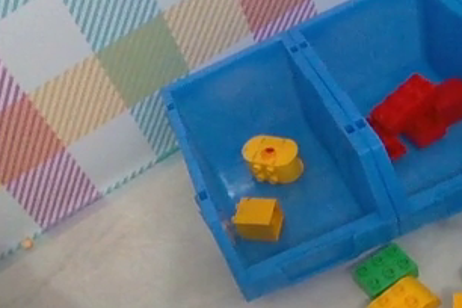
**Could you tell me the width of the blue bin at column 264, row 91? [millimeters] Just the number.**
163

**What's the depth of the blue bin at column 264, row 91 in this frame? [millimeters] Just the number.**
663

